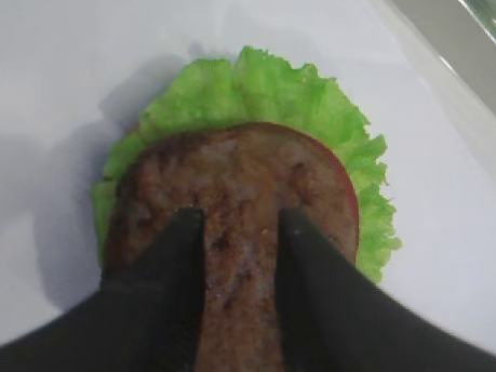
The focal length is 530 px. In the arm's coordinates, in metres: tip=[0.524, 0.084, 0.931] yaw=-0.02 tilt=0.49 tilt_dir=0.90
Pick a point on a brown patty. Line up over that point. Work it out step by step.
Brown patty: at (238, 222)
Going straight down, the gripper lands at: (174, 206)
Error right in the image ~ 0.011 m
Error up in the image ~ -0.001 m
Image right, in the arm's axes = (cos(yaw), sin(yaw)) = (cos(-0.02), sin(-0.02)) = (1.000, -0.020)
Image up, in the arm's axes = (-sin(yaw), cos(yaw)) = (0.020, 1.000)
Move = error right * image right + error up * image up = 0.011 * (1.000, -0.020) + (-0.001) * (0.020, 1.000) = (0.011, -0.001) m
Target = tip + move = (0.524, 0.084) + (0.011, -0.001) = (0.535, 0.083) m
Length of the move = sqrt(0.011**2 + (-0.001)**2) = 0.011 m
Lined up before moving (within 0.02 m)? 0.011 < 0.02, so yes
